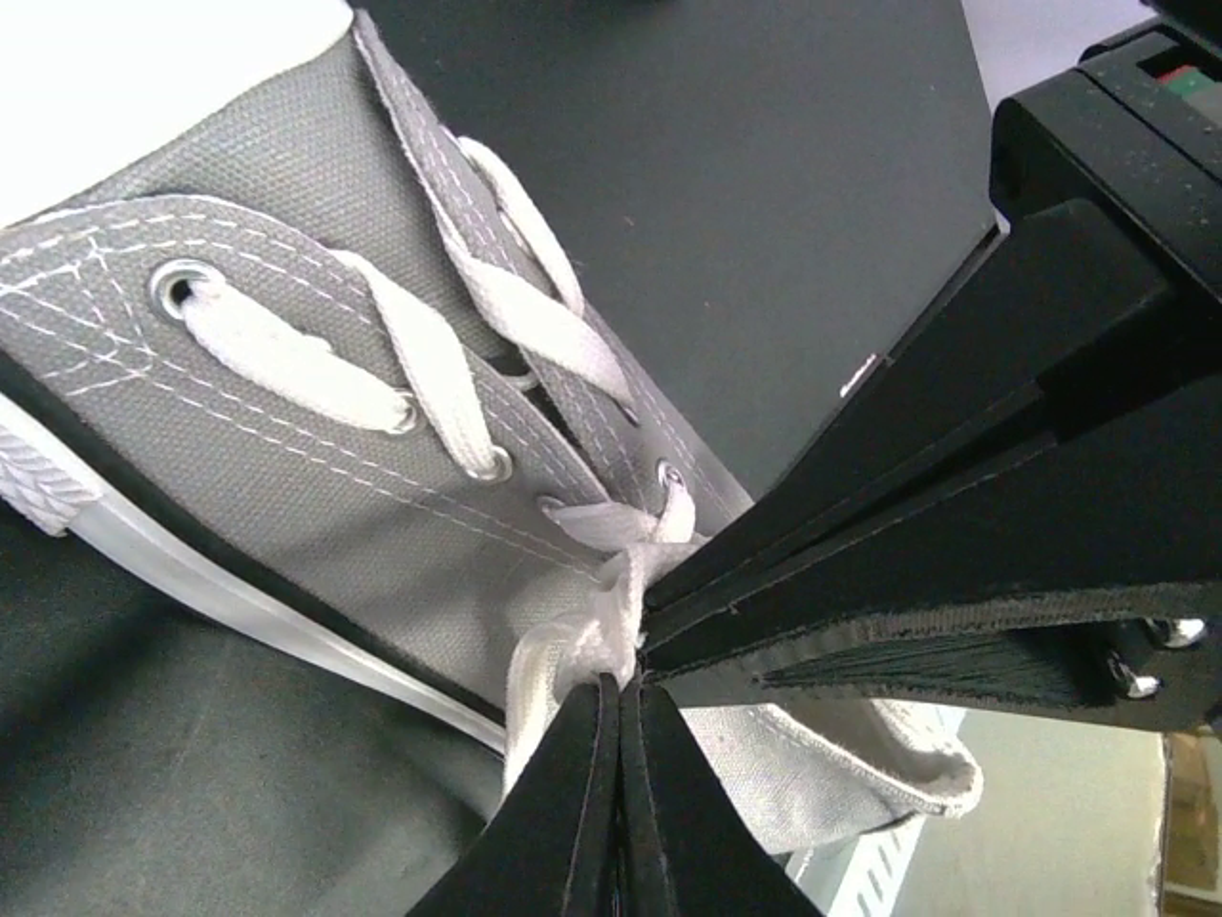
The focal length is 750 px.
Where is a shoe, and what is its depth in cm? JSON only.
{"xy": [316, 381], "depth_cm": 10.2}
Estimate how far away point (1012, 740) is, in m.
0.41
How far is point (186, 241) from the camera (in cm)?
9.1
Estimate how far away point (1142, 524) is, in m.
0.07
